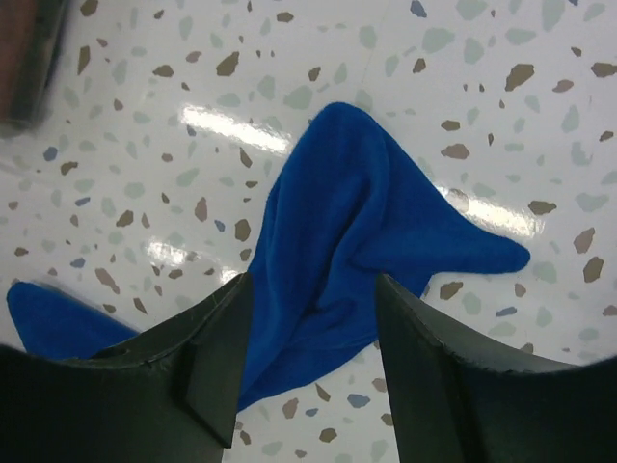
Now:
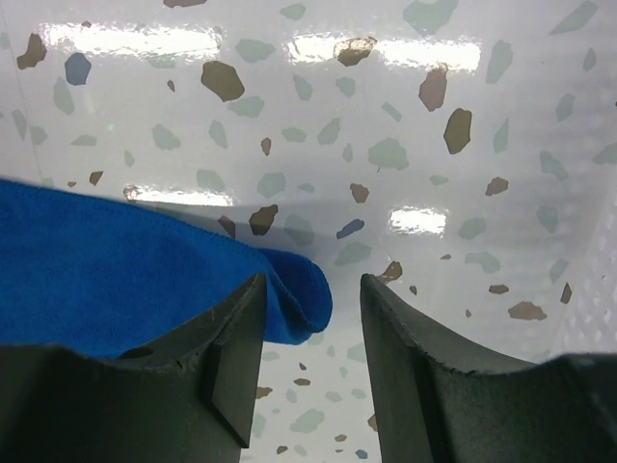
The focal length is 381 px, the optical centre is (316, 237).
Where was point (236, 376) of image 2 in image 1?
on the gripper
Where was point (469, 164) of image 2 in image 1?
[596, 292]
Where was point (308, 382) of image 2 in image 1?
hidden
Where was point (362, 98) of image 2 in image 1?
[538, 235]
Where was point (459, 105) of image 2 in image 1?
[597, 255]
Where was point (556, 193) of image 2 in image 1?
out of view
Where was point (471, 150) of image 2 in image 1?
[599, 284]
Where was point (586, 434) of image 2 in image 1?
on the gripper
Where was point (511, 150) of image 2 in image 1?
out of view
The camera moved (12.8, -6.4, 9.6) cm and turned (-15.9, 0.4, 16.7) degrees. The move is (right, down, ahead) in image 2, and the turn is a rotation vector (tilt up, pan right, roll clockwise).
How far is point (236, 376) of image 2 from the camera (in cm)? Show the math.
In image 1: it moves with the camera, so can't triangulate
Depth by eye ≈ 9.3 cm
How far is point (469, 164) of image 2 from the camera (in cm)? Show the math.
In image 1: (596, 292)
Lens distortion: small
With the camera's turn undone = (596, 292) rotated by (15.9, -0.4, -16.7) degrees = (588, 102)
Disparity in x = 588 − 469 = 119 px
Pixels from centre = 588 − 316 = 272 px
Depth = (focal length × move right − pixels from centre × move ahead) / disparity = (381 × 12.8 − 272 × 9.6) / 119 = (4876.8 − 2611.2) / 119 = 2265.6 / 119 = 19.0 cm
